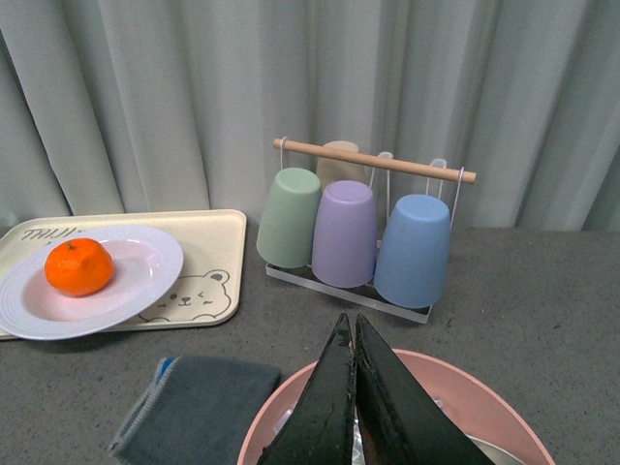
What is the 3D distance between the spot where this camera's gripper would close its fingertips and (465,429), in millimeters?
254

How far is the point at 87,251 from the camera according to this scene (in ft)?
1.614

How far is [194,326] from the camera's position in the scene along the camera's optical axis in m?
0.472

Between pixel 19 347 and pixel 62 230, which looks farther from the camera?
pixel 62 230

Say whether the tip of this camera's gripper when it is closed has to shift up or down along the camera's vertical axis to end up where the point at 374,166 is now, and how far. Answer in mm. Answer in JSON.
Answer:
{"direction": "up", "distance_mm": 113}

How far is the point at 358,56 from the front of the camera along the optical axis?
52.6 centimetres

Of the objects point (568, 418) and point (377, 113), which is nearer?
point (568, 418)

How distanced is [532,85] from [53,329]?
2.276 feet

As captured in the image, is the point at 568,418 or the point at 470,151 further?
the point at 470,151

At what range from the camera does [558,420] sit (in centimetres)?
36.7

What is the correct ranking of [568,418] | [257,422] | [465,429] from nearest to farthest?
[257,422]
[465,429]
[568,418]

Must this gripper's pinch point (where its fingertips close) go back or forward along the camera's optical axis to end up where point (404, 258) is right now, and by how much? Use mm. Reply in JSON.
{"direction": "forward", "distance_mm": 296}

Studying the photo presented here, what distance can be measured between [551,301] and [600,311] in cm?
5.7

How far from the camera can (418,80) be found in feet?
1.874

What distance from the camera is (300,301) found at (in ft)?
1.675

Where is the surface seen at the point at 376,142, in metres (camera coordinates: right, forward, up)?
(0.101, 0.591, 0.145)

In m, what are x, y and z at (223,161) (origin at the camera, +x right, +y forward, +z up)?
(-0.141, 0.626, 0.123)

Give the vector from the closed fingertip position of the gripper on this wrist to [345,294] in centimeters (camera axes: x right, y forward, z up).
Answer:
(3.8, 40.7, -5.3)

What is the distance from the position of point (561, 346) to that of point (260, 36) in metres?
0.531

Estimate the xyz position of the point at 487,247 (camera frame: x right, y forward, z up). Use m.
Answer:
(0.287, 0.621, -0.016)

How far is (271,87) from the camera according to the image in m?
0.541

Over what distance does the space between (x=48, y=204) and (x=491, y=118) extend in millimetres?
740

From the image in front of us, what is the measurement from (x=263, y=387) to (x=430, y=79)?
474 millimetres

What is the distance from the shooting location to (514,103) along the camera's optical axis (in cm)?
57.5

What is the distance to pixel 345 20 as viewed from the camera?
20.06 inches

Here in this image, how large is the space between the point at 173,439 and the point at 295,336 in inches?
6.74

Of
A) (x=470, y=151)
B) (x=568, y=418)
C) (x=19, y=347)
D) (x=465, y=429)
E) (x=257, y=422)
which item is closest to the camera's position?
(x=257, y=422)
